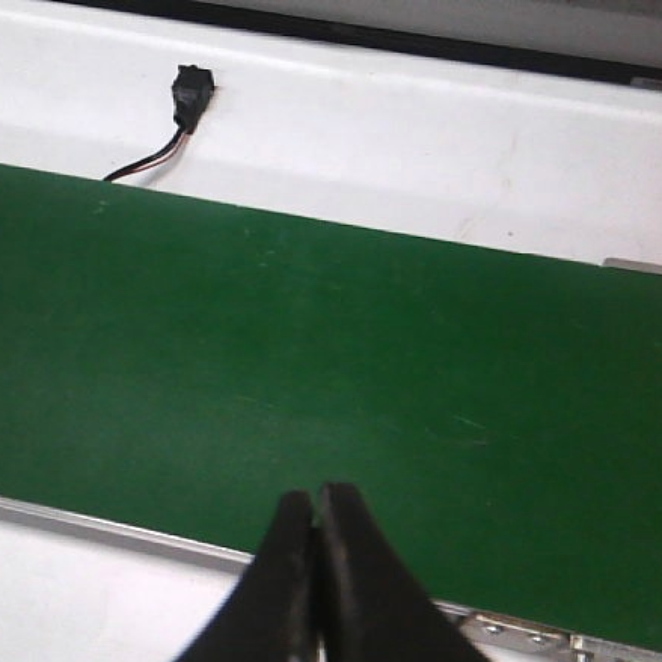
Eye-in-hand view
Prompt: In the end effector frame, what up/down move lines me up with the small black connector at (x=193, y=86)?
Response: Just 5.9 centimetres up.

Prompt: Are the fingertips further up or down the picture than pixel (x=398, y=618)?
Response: In the picture, the fingertips appear further up.

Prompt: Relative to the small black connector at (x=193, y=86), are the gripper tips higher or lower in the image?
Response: The gripper tips are lower in the image.

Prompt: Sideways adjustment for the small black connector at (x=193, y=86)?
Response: For the small black connector at (x=193, y=86): 7.5 centimetres to the left.

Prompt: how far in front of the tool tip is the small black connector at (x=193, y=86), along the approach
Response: Roughly 36.6 centimetres ahead of the tips.

